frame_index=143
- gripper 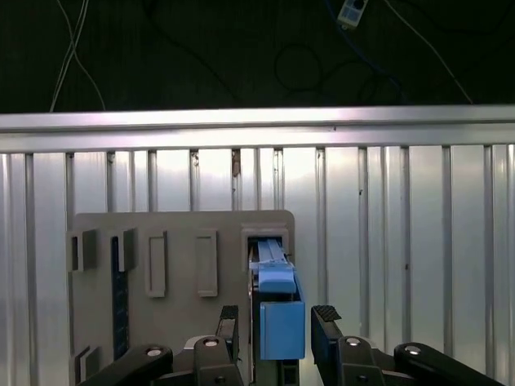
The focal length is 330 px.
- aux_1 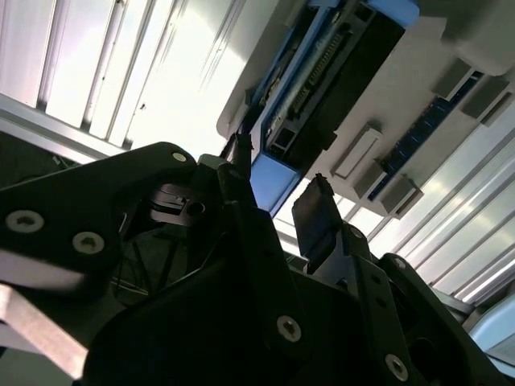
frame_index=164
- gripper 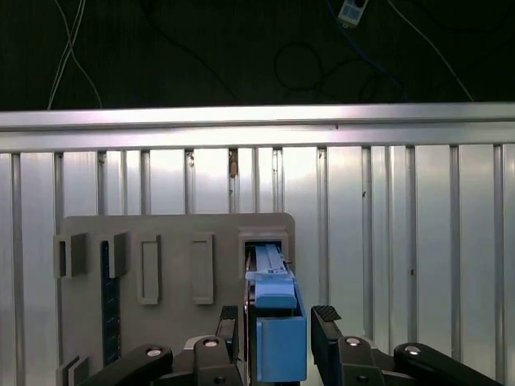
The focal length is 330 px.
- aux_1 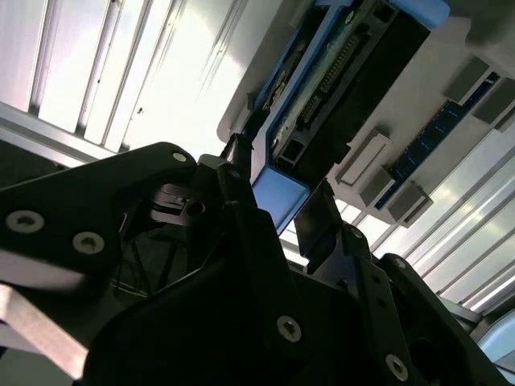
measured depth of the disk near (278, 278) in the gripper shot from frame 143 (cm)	14.5
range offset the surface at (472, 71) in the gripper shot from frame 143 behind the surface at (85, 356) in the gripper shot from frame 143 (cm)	86.3
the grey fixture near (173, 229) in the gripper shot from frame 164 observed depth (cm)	28.3
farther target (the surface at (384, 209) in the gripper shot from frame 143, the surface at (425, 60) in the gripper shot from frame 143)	surface at (425, 60) in the gripper shot from frame 143
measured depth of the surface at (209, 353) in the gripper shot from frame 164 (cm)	10.2
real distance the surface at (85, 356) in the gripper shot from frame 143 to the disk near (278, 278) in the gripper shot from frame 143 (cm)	23.4
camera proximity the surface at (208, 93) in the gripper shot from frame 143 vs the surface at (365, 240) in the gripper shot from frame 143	surface at (365, 240) in the gripper shot from frame 143
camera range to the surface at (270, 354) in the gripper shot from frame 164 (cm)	13.1
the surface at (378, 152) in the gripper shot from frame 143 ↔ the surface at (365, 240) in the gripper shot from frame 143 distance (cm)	8.5
